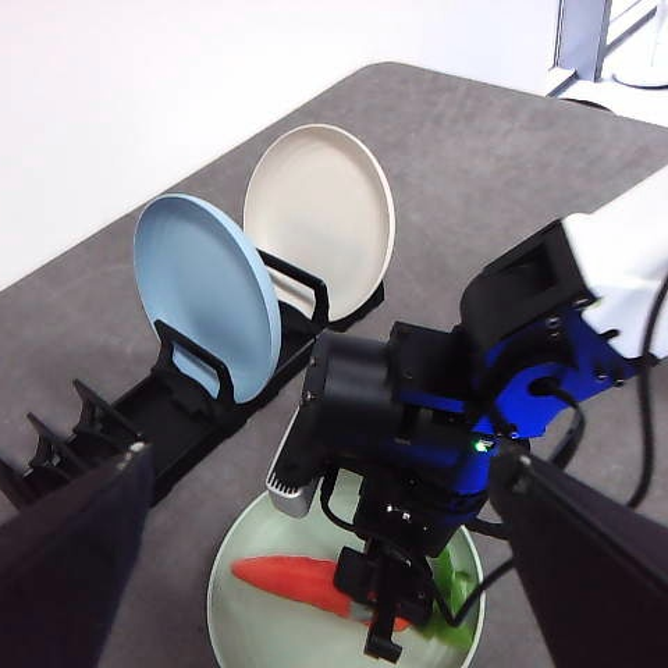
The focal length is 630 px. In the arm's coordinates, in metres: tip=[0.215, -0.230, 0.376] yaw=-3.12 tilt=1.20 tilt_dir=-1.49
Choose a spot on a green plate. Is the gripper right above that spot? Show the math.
Green plate: pixel (258, 626)
Going straight down, the gripper lands: below the image
Gap right in the image ≈ -0.099 m
Gap up in the image ≈ 0.123 m
Image right, in the arm's axes = (cos(yaw), sin(yaw)) = (cos(-3.12), sin(-3.12)) = (-1.000, -0.022)
Image up, in the arm's axes = (-sin(yaw), cos(yaw)) = (0.022, -1.000)
Move = gap right * image right + gap up * image up = -0.099 * (-1.000, -0.022) + 0.123 * (0.022, -1.000) = (0.102, -0.121) m
Target = tip + move = (0.215, -0.230) + (0.102, -0.121) = (0.317, -0.351) m
Length of the move = sqrt(0.102^2 + (-0.121)^2) = 0.158 m
Lined up (within 0.02 m)? 0.158 >= 0.02, so no
